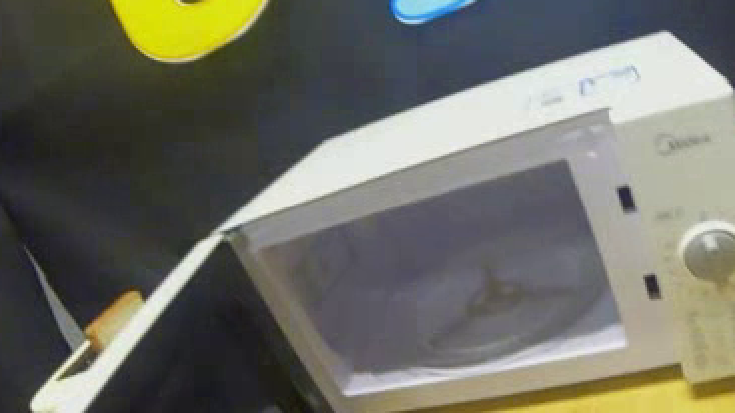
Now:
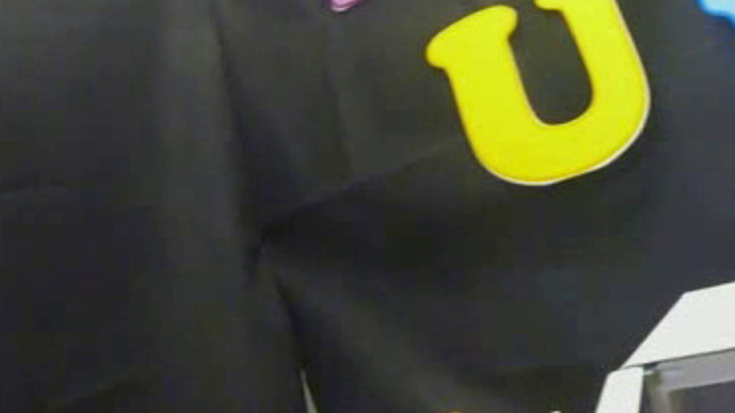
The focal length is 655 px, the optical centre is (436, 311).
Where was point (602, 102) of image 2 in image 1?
out of view
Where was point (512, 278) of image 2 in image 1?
[183, 154]
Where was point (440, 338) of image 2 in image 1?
[143, 219]
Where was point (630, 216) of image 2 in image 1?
[277, 78]
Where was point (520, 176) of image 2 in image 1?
[170, 55]
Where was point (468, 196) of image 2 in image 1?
[132, 82]
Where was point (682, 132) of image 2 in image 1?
out of view
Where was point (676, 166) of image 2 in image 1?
[312, 25]
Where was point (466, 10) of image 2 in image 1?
out of view
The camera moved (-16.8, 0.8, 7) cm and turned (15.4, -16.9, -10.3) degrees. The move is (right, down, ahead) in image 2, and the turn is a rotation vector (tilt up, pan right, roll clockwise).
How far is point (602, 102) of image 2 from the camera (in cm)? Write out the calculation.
Same point in image 1: out of view, so can't triangulate
Depth ~ 79.6 cm
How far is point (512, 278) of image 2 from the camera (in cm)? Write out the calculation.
Same point in image 1: (183, 154)
Lens distortion: too large to triangulate
Depth ~ 92.8 cm
